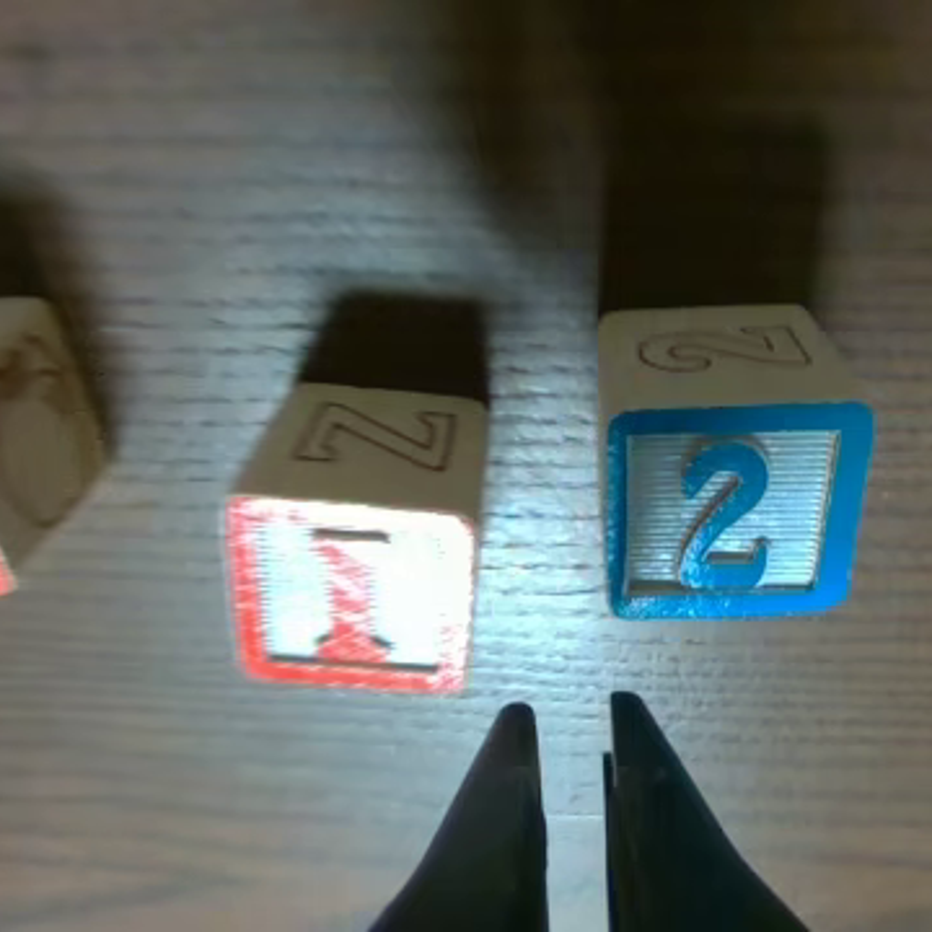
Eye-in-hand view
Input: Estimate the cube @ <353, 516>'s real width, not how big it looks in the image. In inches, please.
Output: It's about 1 inch across.
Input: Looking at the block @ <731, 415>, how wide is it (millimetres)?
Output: Close to 30 millimetres.
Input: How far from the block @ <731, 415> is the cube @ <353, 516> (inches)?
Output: Around 2 inches.
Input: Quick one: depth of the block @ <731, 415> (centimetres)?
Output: The block @ <731, 415> sits about 9 centimetres away.
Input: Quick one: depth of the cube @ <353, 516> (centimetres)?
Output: It's 10 centimetres away.
